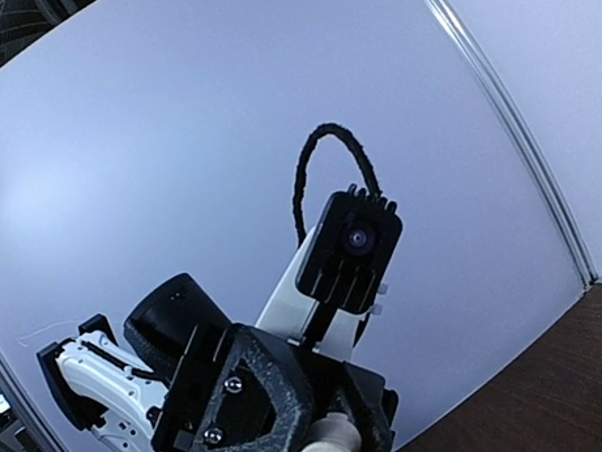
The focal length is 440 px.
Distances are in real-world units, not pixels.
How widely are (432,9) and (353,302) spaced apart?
0.76 m

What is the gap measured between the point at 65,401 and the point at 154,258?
0.29m

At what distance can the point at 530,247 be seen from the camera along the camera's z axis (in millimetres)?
767

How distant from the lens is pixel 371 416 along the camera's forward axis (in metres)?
0.13

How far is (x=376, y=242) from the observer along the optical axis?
0.20 metres

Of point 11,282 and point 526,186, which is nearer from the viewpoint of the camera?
point 11,282

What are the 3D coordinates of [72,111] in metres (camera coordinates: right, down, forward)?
(-0.376, -0.193, 0.651)

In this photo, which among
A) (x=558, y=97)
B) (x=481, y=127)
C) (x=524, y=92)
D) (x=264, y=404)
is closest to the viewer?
(x=264, y=404)

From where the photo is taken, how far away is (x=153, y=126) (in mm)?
671

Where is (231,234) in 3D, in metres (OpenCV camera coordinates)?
(-0.107, 0.013, 0.684)

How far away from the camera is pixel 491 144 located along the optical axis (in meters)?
0.76

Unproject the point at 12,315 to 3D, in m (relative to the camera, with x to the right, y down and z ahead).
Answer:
(-0.482, 0.143, 0.620)

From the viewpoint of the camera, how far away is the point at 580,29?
1.686ft

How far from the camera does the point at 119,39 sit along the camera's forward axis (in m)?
0.67

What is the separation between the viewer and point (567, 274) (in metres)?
0.78

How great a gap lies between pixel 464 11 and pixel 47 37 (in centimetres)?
75.2

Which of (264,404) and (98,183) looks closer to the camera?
(264,404)

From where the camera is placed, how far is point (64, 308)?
0.64 m

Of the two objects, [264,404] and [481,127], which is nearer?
[264,404]

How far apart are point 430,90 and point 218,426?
2.367 feet

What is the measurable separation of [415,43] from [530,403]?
2.082 ft

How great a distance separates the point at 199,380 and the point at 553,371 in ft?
2.00

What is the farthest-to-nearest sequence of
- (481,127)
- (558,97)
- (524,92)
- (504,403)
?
(481,127)
(524,92)
(558,97)
(504,403)
